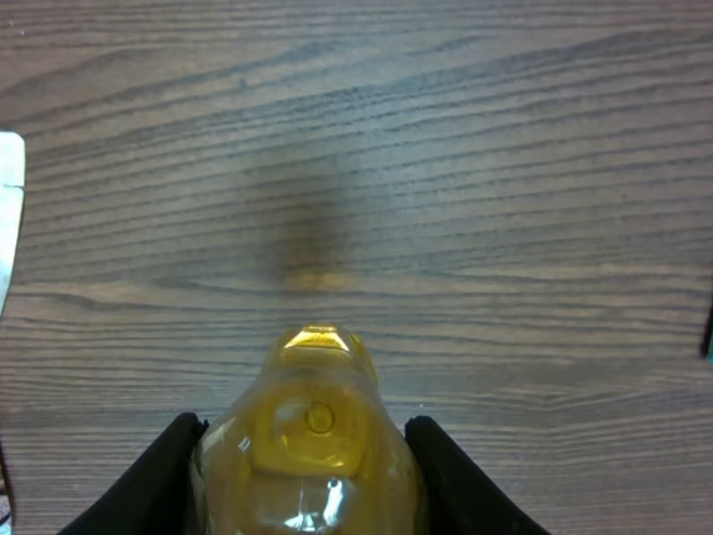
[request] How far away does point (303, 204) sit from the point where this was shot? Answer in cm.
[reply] Its depth is about 25.1 centimetres.
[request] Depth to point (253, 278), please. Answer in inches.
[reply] It's 10.0 inches away.
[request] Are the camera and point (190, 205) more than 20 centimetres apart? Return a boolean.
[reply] True
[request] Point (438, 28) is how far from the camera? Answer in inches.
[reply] I'd say 9.6 inches.
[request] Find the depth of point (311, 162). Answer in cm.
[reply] Somewhere near 24.8 centimetres.
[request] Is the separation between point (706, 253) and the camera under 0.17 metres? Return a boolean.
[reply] False
